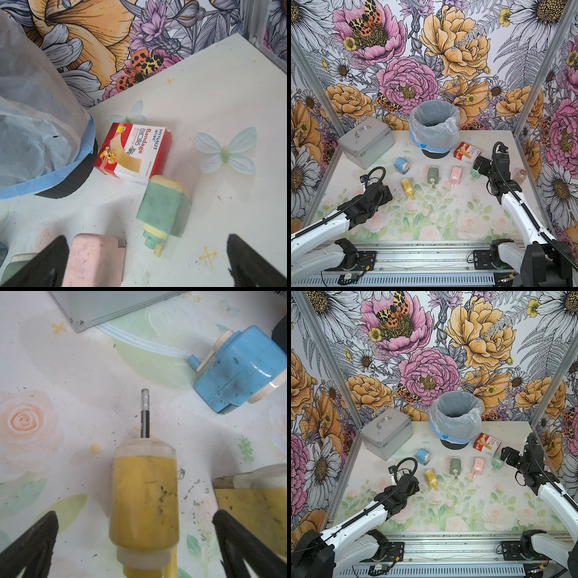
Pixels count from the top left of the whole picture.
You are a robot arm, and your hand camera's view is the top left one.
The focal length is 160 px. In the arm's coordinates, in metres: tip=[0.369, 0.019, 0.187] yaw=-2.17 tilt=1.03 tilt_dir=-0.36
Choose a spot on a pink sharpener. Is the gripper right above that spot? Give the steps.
Pink sharpener: at (94, 261)
Where the gripper would land: (191, 247)
Offset right in the image ≈ -0.112 m
Offset up in the image ≈ -0.016 m
Image right, in the arm's axes = (cos(yaw), sin(yaw)) = (cos(-2.17), sin(-2.17)) = (-0.564, -0.826)
Image up, in the arm's axes = (-sin(yaw), cos(yaw)) = (0.826, -0.564)
Move = offset right · image right + offset up · image up = -0.112 · (-0.564, -0.826) + (-0.016) · (0.826, -0.564) = (0.050, 0.102) m
Goal = tip + move = (0.369, 0.019) + (0.050, 0.102) = (0.419, 0.121) m
Distance to move = √(0.050² + 0.102²) = 0.114 m
Lined up (within 0.02 m)? 0.114 ≥ 0.02, so no
